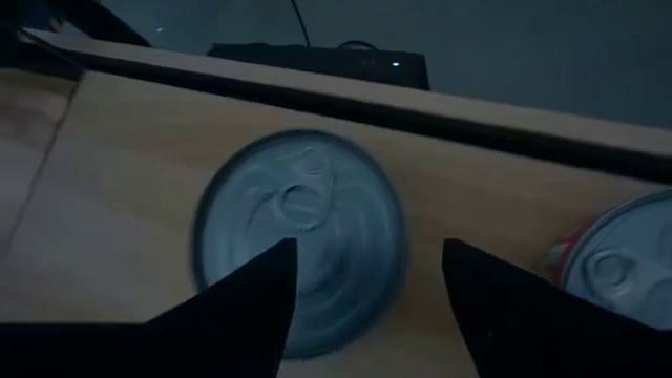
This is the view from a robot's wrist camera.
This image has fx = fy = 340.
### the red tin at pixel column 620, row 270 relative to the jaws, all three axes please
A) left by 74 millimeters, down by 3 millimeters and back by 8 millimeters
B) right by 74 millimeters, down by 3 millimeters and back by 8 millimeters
B)

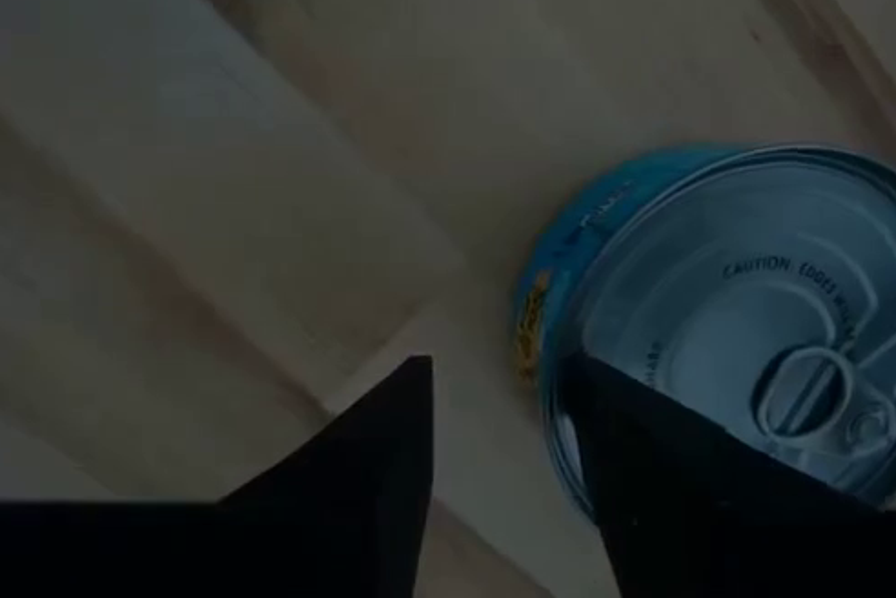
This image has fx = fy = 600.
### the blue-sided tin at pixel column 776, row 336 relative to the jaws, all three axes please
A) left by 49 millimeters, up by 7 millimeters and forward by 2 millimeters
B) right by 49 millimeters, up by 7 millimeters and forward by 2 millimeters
B)

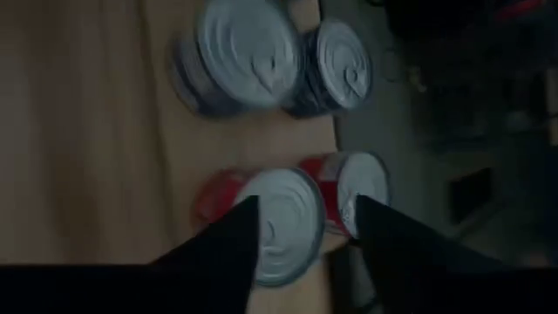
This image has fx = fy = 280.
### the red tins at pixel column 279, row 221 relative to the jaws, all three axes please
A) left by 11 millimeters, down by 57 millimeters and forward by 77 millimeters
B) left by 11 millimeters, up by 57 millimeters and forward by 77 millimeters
A)

